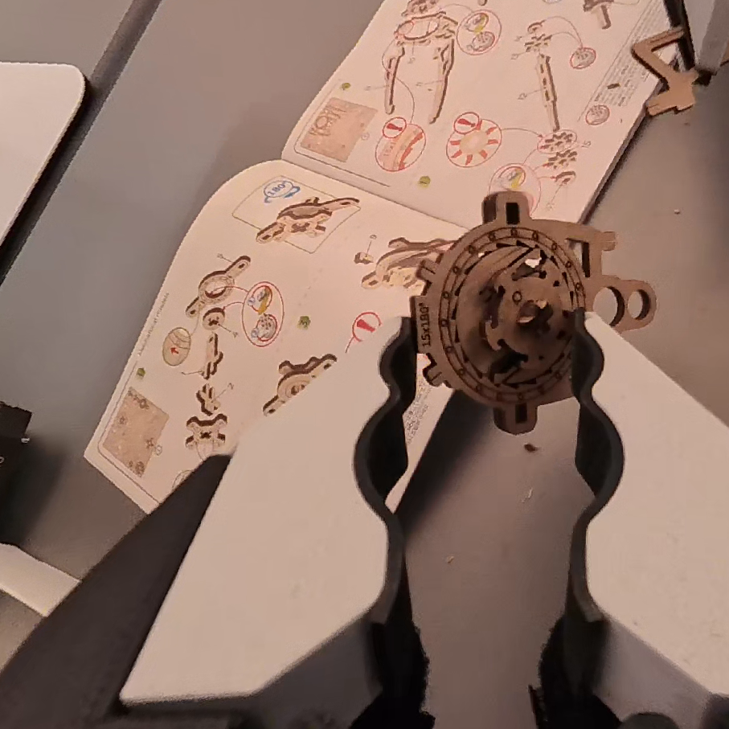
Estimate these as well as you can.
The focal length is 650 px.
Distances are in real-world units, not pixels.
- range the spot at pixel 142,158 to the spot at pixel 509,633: 0.283 m.
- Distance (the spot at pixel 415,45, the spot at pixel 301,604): 0.264 m.
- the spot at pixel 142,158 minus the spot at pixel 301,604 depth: 0.273 m.
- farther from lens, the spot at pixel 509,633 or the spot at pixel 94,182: The spot at pixel 94,182.
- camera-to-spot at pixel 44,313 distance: 0.340 m.
